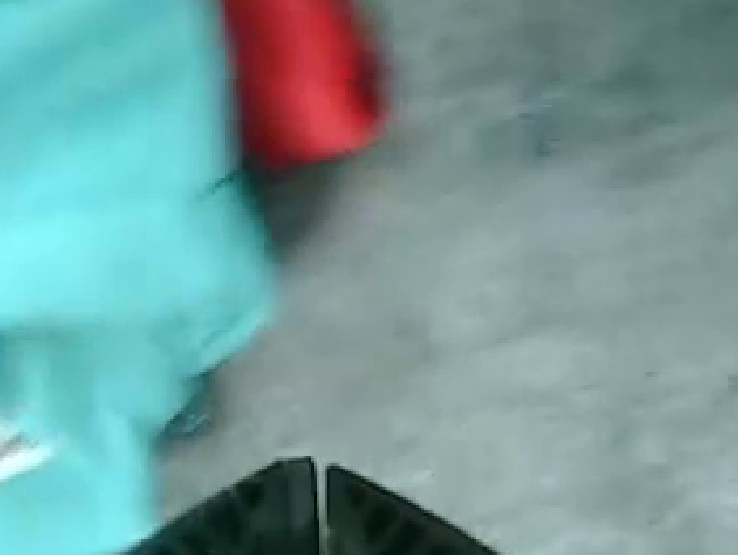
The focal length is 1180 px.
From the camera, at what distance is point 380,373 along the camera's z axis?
0.632 feet

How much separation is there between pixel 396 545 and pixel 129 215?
0.057m

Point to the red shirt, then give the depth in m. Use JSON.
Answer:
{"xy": [276, 3], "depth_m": 0.168}

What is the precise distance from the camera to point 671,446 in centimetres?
18.6

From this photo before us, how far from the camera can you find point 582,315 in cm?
18.3

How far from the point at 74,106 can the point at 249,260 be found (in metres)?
0.029

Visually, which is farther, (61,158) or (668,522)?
(668,522)

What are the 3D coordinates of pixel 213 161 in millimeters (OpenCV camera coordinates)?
(-20, -15, 151)

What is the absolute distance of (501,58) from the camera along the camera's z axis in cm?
17.6

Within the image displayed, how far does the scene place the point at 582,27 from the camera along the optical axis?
6.80 inches

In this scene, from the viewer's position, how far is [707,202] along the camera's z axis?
0.176m

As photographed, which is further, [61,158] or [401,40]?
[401,40]

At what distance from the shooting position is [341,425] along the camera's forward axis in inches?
7.74

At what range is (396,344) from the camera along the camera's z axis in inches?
7.51

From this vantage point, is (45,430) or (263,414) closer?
(45,430)

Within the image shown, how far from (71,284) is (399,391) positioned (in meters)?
0.063

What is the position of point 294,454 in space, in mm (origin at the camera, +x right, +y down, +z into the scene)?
(-13, 30, 200)
